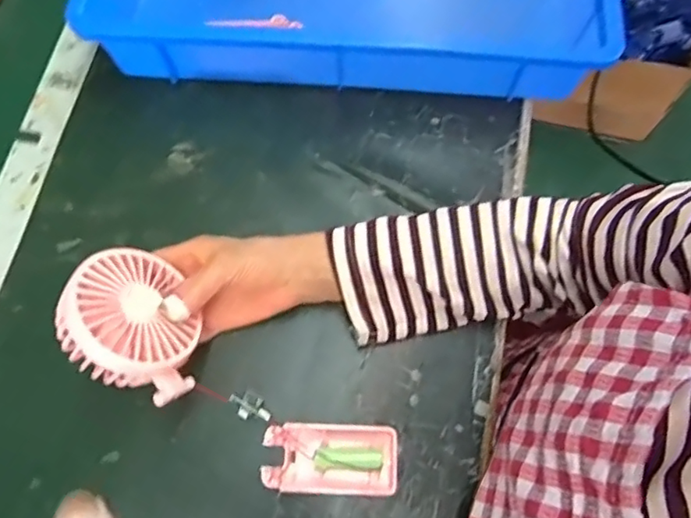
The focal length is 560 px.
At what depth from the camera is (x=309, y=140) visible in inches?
19.34

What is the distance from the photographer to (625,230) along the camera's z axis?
1.155 feet

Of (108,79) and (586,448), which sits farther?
(108,79)

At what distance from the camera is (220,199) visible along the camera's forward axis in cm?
48.4

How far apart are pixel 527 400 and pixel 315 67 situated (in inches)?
12.23

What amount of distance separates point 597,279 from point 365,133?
9.05 inches

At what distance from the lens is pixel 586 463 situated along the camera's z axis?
10.30 inches

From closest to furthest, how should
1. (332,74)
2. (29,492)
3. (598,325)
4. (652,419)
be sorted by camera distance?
1. (652,419)
2. (598,325)
3. (29,492)
4. (332,74)

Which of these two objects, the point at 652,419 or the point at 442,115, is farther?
the point at 442,115

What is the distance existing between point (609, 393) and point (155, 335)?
0.27m

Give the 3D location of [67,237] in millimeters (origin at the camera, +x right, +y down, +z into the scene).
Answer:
(-228, -18, 463)

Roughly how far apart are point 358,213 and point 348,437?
0.588ft

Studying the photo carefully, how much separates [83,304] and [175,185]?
17.2cm

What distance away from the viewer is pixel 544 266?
0.39m

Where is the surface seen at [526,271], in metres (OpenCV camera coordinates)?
(0.128, 0.009, 0.401)

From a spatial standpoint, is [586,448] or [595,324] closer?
[586,448]

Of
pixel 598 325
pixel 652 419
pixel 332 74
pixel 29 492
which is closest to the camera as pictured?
pixel 652 419

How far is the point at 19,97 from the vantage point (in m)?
0.52

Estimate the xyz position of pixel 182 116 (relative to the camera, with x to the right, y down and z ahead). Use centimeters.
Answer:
(-14.5, -12.7, 50.4)

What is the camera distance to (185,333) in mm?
379

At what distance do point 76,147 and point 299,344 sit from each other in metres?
0.27

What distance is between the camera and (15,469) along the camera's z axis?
16.02 inches

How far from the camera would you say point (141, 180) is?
0.49 metres
